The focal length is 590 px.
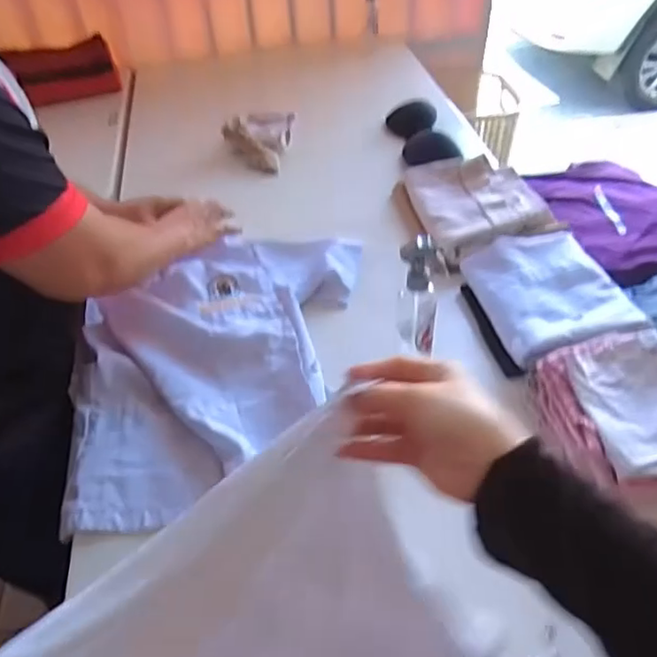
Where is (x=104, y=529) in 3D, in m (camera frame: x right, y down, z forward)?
(-0.248, 0.221, 0.650)

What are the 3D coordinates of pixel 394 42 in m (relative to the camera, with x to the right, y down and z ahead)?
(0.186, -0.807, 1.665)

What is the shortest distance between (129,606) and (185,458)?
1.112 ft

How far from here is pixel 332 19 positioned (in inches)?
67.22

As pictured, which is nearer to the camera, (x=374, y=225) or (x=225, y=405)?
(x=225, y=405)

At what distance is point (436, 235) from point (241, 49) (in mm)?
1129

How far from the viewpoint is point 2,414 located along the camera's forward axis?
72.1 cm

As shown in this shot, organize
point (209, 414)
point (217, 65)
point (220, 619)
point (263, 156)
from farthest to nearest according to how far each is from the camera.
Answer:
point (217, 65), point (263, 156), point (209, 414), point (220, 619)

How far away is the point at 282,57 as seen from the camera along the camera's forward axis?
1.768 meters

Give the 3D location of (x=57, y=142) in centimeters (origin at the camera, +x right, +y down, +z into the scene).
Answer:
(-56.7, -39.1, 123.5)

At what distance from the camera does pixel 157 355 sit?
0.804 meters

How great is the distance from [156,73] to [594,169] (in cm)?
127.0

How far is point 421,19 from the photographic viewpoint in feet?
5.648

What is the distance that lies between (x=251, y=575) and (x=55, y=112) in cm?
130.0

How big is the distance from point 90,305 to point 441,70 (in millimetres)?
1370

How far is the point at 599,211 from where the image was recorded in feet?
4.660

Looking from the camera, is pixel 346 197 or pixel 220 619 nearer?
pixel 220 619

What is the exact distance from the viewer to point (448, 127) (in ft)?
4.257

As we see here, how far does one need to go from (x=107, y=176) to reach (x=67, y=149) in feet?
0.367

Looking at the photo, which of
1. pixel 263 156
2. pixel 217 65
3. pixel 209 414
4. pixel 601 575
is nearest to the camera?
pixel 601 575

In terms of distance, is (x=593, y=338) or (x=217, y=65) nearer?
(x=593, y=338)

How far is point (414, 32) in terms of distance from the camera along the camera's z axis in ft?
5.712

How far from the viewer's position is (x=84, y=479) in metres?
0.696
